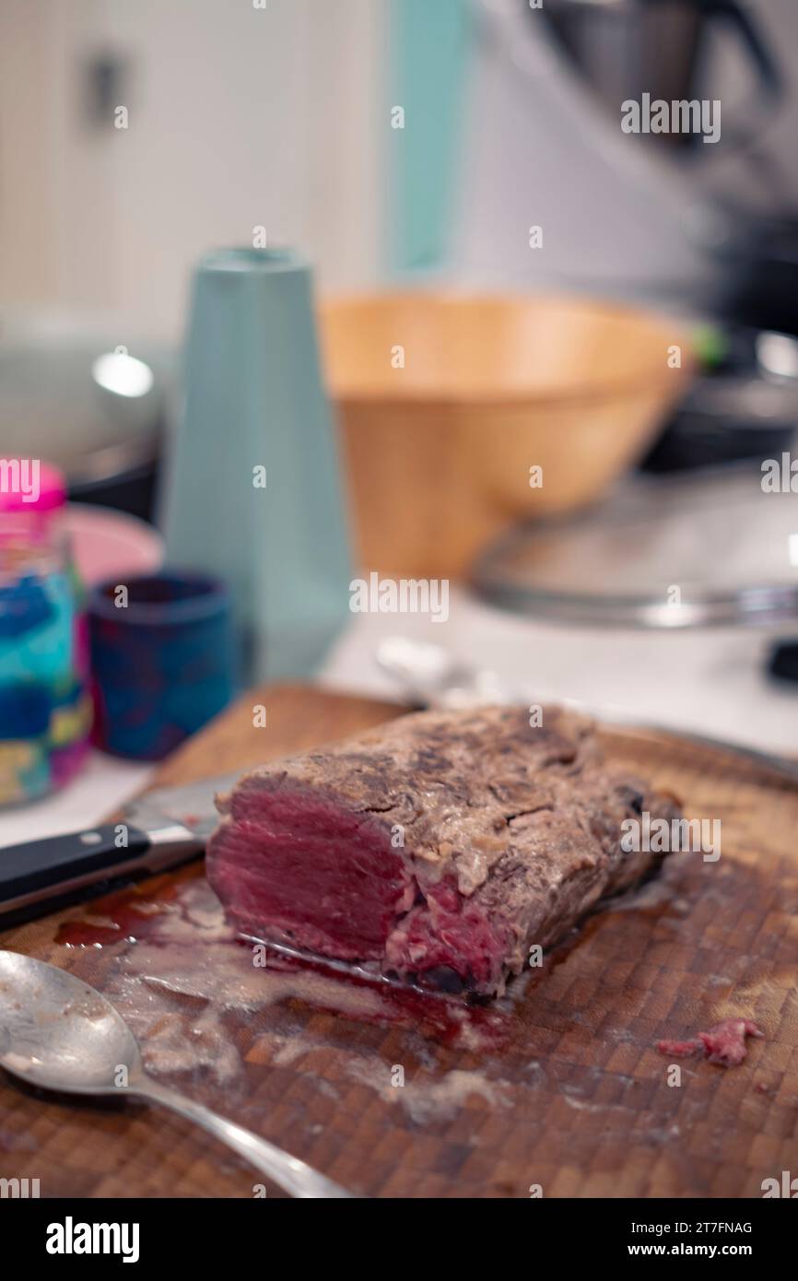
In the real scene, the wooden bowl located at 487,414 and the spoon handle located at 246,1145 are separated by 51.4 cm, point to point.
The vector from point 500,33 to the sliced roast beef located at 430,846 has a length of 93.2 cm.
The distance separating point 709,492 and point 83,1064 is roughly 64.1 cm.
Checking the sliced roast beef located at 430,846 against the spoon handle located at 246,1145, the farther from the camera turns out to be the sliced roast beef.
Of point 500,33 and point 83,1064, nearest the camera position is point 83,1064.
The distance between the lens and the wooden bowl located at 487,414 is 106.1 cm.
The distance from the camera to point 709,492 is 119.9 cm.
